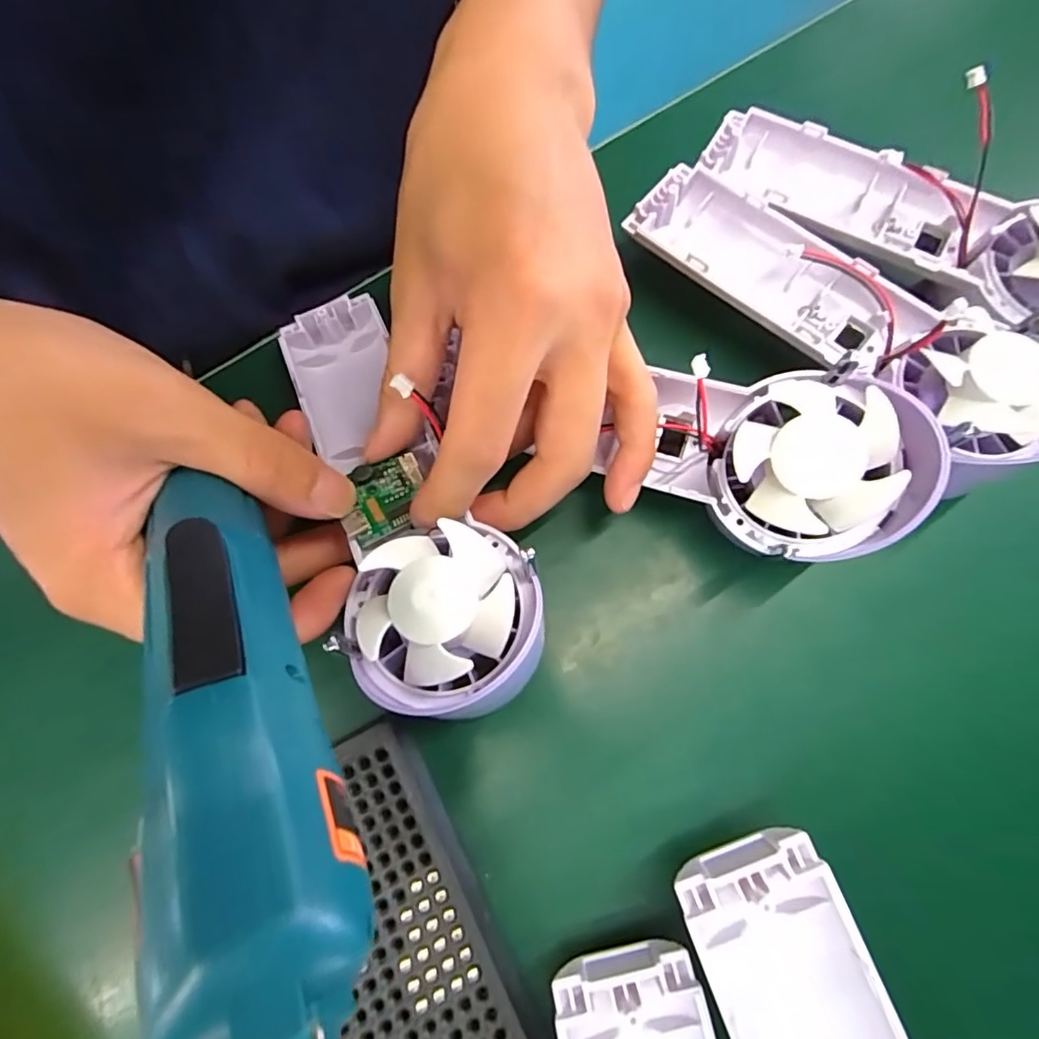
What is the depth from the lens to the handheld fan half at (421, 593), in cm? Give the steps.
Edges: (370, 295), (437, 720)
Real span across the line of sight ≈ 15.6 cm
Span in the image = √((437 − 370)² + (720 − 295)²) = 430 px
Focal length ≈ 550 px
Distance from the camera = focal length × real span ÷ span in the image = 550 × 15.6 ÷ 430 = 20.0 cm
